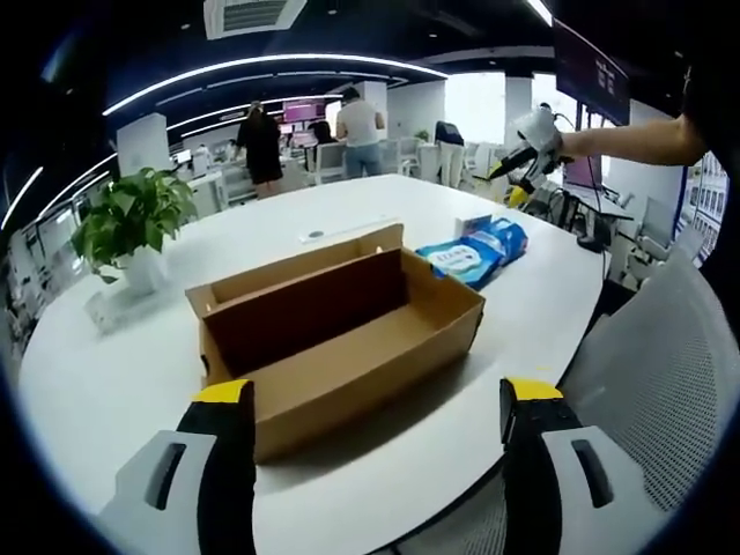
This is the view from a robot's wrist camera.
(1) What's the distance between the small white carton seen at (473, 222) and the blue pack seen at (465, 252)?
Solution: They're about 12.1 centimetres apart.
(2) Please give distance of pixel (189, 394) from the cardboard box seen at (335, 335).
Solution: It comes to 23.4 centimetres.
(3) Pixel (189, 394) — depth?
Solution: Roughly 22.3 centimetres.
